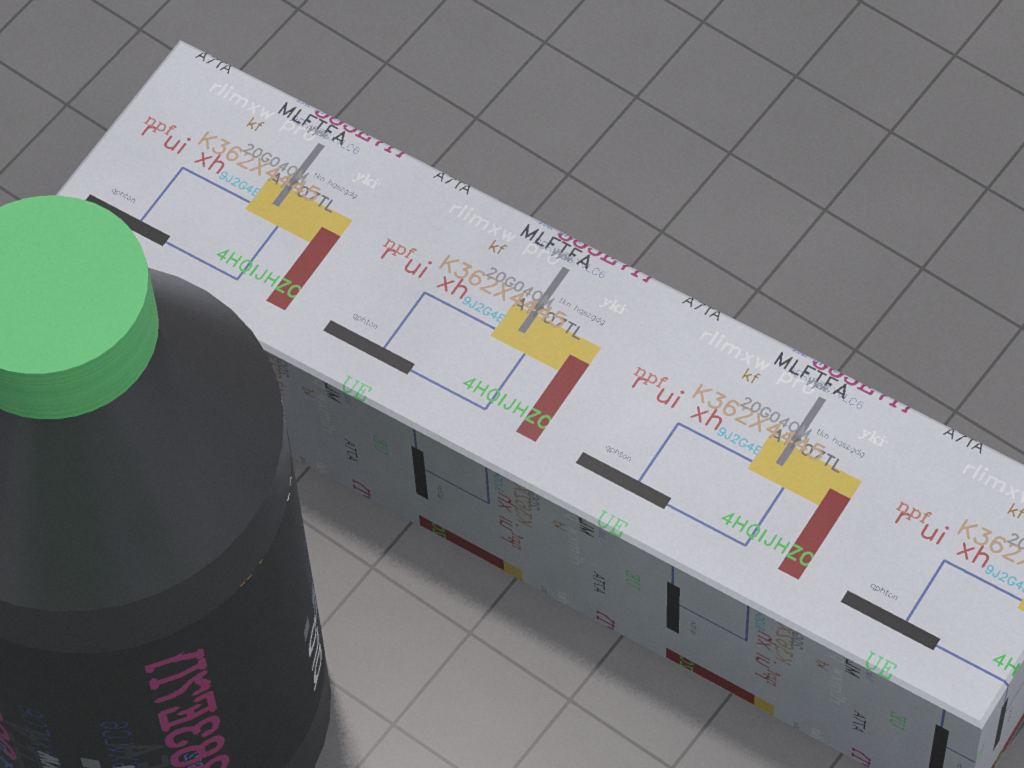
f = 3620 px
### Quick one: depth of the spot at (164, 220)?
645 mm

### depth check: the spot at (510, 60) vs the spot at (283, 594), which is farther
The spot at (510, 60)

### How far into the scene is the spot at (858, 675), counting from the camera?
601 mm

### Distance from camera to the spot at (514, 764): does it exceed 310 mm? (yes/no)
Yes

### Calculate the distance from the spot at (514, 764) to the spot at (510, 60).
150 mm

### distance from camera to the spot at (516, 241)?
640 mm

